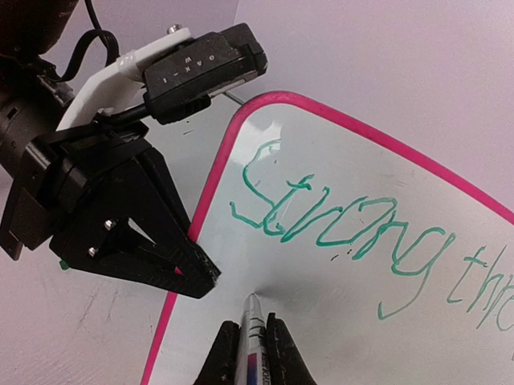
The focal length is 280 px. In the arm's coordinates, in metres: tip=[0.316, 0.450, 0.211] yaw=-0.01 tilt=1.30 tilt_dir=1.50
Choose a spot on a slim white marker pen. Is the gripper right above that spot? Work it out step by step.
Slim white marker pen: at (253, 322)
Going straight down, the gripper lands at: (257, 331)
Gap right in the picture ≈ -0.003 m
Gap up in the picture ≈ 0.002 m
Picture right, in the arm's axes = (cos(yaw), sin(yaw)) = (cos(-0.01), sin(-0.01)) = (1.000, -0.010)
Picture up, in the arm's axes = (-sin(yaw), cos(yaw)) = (0.010, 1.000)
Move = gap right × picture right + gap up × picture up = -0.003 × (1.000, -0.010) + 0.002 × (0.010, 1.000) = (-0.003, 0.002) m
Target = tip + move = (0.316, 0.450) + (-0.003, 0.002) = (0.313, 0.452) m
Length of the move = √((-0.003)² + 0.002²) = 0.004 m
Lined up (within 0.02 m)? 0.004 < 0.02, so yes
